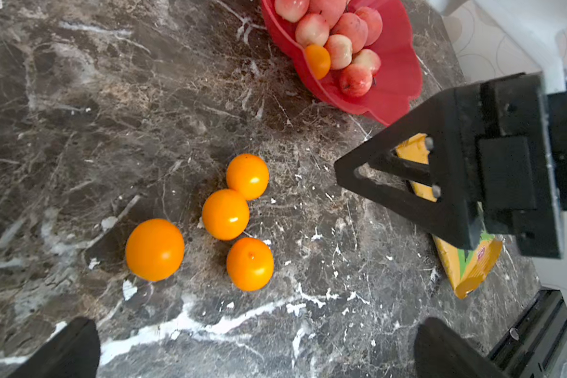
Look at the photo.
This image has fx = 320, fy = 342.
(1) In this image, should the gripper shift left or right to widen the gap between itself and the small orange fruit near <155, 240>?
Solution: Right
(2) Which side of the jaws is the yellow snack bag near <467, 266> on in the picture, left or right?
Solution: Right
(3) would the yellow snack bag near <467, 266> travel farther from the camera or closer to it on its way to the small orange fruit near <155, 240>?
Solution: Closer
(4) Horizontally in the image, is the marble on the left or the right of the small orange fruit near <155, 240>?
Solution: Left
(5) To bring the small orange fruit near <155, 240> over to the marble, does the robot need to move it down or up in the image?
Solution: Up
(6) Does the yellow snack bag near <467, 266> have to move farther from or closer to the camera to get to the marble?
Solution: Closer
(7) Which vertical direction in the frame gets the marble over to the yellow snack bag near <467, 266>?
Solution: Down
